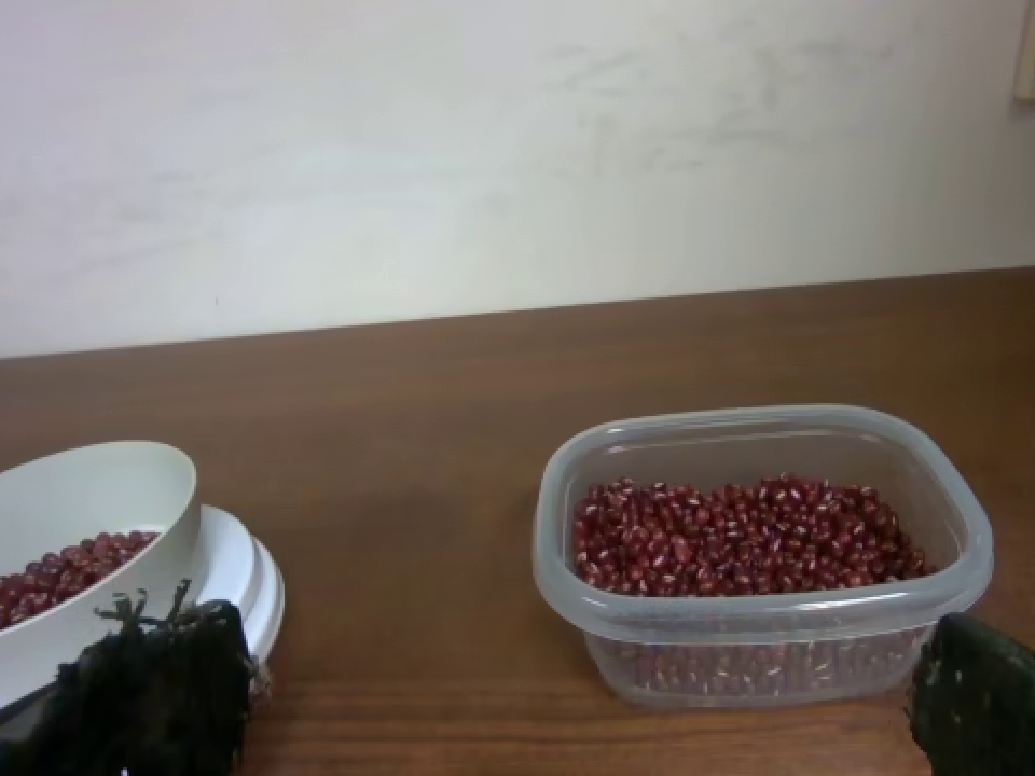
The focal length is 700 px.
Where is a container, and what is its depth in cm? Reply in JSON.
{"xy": [798, 647], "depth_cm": 23.4}
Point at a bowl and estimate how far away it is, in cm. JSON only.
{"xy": [117, 486], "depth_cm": 32.3}
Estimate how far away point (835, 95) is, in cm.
54.7
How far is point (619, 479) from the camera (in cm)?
31.6
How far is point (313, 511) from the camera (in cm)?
40.4
